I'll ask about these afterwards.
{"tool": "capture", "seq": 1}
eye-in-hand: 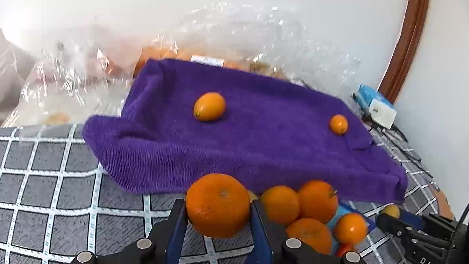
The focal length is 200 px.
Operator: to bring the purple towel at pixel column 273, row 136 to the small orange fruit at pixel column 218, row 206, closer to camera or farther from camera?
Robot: closer
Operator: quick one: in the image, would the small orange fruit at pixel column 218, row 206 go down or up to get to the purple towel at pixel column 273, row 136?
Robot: up
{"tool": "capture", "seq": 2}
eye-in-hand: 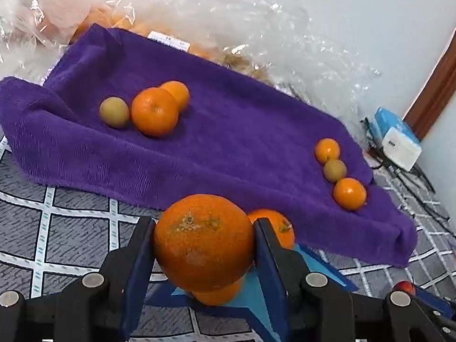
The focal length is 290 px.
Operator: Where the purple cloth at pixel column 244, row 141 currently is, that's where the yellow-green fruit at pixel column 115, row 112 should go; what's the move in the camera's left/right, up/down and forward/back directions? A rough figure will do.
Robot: 11 cm right / 2 cm down / 8 cm forward
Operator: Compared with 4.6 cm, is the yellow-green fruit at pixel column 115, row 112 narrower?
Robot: yes
